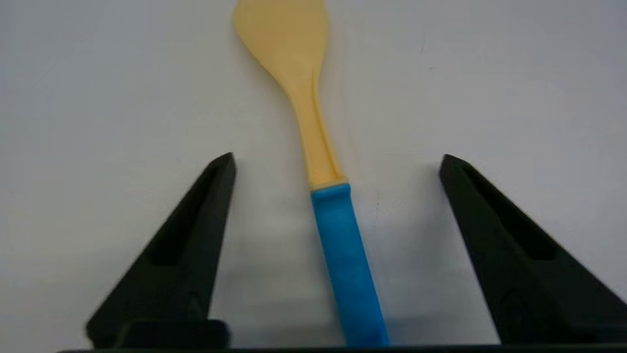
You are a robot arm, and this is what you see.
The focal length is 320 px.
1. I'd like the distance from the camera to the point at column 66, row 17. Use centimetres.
14.0cm
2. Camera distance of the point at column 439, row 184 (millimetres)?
129mm
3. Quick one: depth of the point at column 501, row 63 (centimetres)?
14.4cm
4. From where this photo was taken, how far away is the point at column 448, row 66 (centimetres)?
14.3cm
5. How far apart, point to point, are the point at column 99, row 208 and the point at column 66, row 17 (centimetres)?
9.0cm
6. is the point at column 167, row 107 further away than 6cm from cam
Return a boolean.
True
